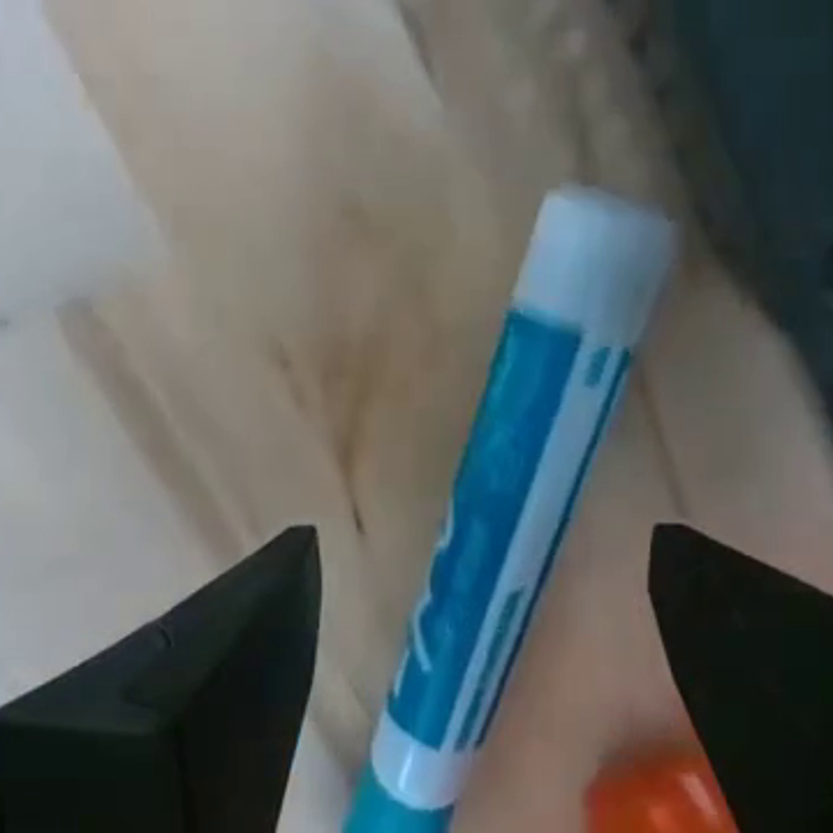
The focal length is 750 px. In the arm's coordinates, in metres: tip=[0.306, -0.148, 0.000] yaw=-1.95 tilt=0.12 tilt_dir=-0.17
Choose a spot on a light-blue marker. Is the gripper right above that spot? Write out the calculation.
Light-blue marker: pixel (510, 500)
Going straight down, the gripper lands at: (486, 547)
Offset right in the picture: about 0.003 m
Offset up in the picture: about 0.009 m
Picture right, in the arm's axes = (cos(yaw), sin(yaw)) = (cos(-1.95), sin(-1.95)) = (-0.370, -0.929)
Picture up, in the arm's axes = (-sin(yaw), cos(yaw)) = (0.929, -0.370)
Move = offset right * picture right + offset up * picture up = 0.003 * (-0.370, -0.929) + 0.009 * (0.929, -0.370) = (0.007, -0.006) m
Target = tip + move = (0.306, -0.148) + (0.007, -0.006) = (0.313, -0.154) m
Length of the move = sqrt(0.007^2 + (-0.006)^2) = 0.009 m
Lined up (within 0.02 m)? 0.009 < 0.02, so yes
